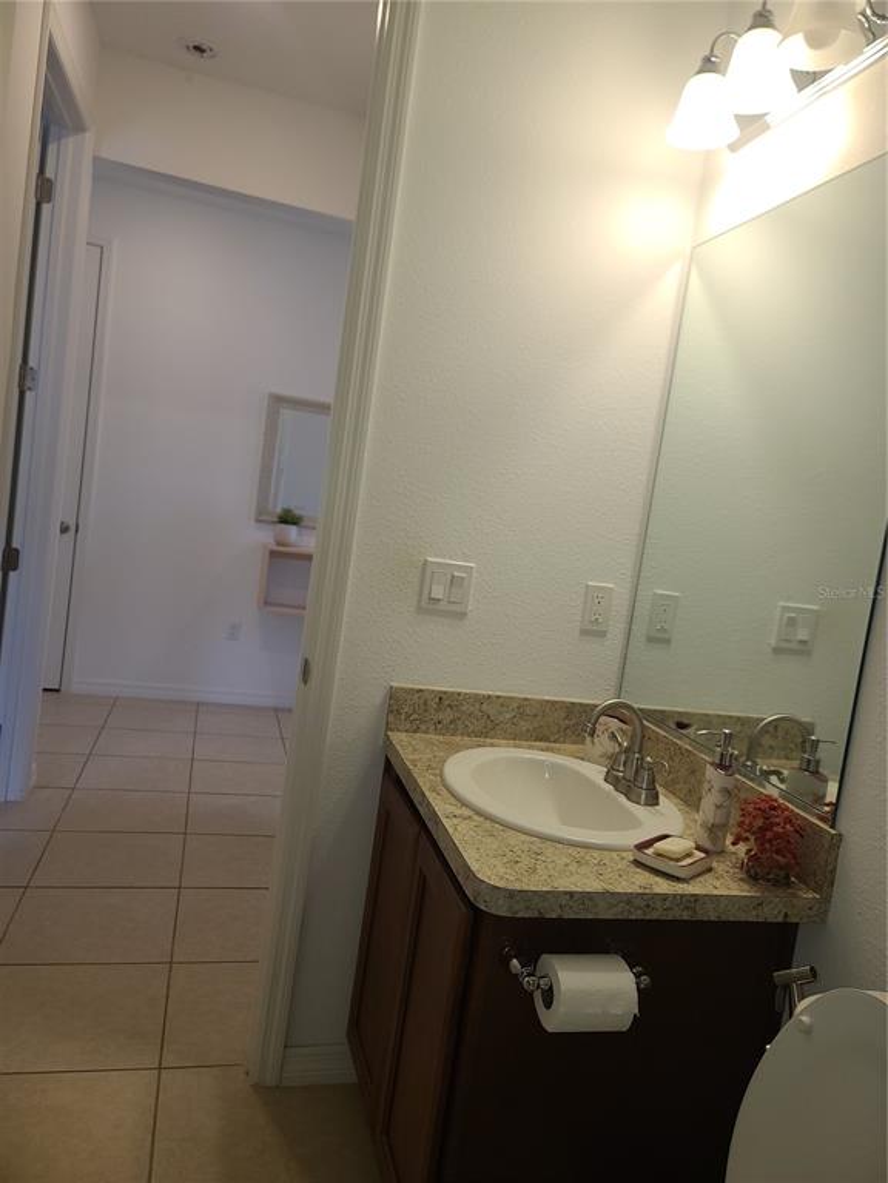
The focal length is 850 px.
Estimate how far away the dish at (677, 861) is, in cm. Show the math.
Edges: (639, 843), (709, 871)
Real span ≈ 12.0 cm
Span in pixels = √((709 - 639)² + (871 - 843)²) = 75 px
Depth = focal length · real span / span in pixels = 850 · 12.0 / 75 = 136.0 cm
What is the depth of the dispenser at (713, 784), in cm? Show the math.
Edges: (729, 729), (709, 854)
Real span ≈ 21.8 cm
Span in pixels = √((729 - 709)² + (854 - 729)²) = 127 px
Depth = focal length · real span / span in pixels = 850 · 21.8 / 127 = 145.9 cm
